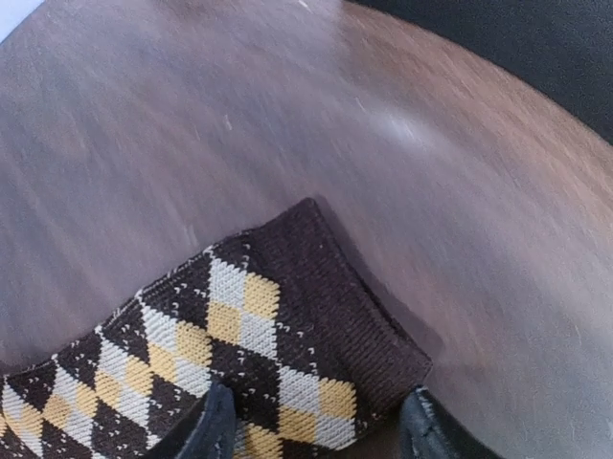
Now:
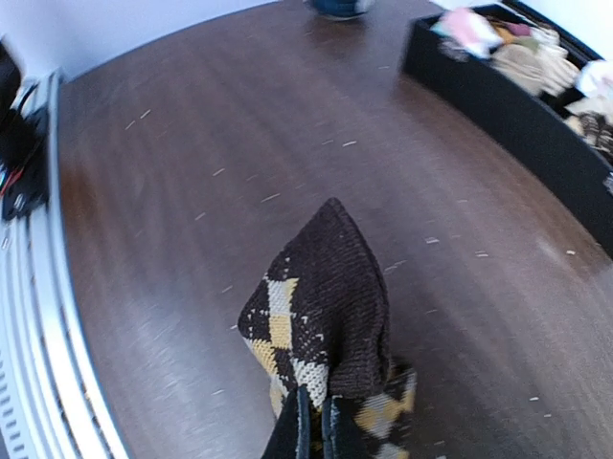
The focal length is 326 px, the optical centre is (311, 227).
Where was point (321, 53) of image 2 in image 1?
[165, 11]
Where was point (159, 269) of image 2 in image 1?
out of view
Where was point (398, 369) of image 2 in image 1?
out of view
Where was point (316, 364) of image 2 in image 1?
moved
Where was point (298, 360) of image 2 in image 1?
on the gripper
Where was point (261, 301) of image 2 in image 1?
on the gripper
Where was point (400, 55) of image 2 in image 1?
out of view
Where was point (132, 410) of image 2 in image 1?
out of view
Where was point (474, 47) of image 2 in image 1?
out of view
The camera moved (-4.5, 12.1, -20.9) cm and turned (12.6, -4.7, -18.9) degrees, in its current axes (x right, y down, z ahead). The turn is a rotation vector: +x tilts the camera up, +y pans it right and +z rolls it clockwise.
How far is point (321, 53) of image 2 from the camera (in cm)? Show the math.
In image 1: (165, 11)
Lens distortion: too large to triangulate
Depth by eye ≈ 38.7 cm
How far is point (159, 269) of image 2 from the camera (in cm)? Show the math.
In image 1: out of view, so can't triangulate
Depth by eye ≈ 23.9 cm
